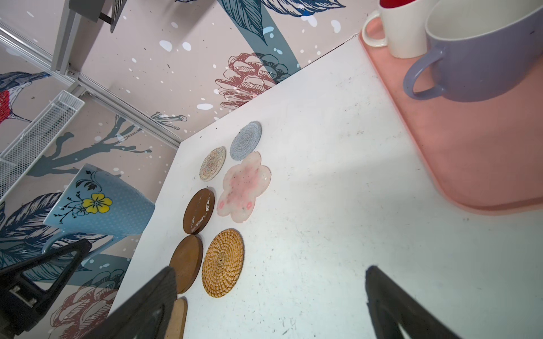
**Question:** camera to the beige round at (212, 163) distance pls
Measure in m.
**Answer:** 0.543m.

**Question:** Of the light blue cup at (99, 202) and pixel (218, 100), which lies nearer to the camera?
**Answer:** the light blue cup at (99, 202)

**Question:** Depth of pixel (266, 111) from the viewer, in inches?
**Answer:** Estimated at 19.7in.

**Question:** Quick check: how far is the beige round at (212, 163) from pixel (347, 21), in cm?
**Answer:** Looks like 46.3cm.

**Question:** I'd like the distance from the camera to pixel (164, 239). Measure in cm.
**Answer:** The camera is 53.4cm from pixel (164, 239).

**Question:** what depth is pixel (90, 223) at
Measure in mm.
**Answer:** Around 246mm.

